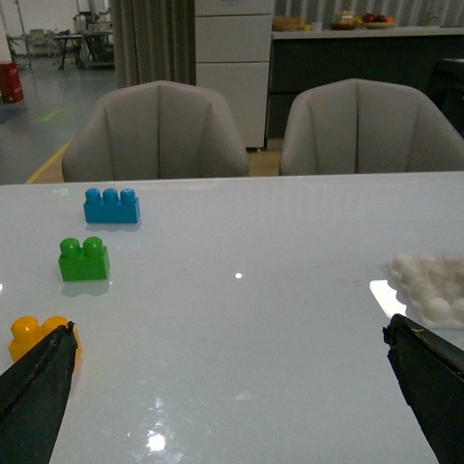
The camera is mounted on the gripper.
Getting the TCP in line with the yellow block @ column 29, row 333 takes 16.4 centimetres left and 20.7 centimetres down.
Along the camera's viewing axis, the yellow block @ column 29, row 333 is 38.5 centimetres out.
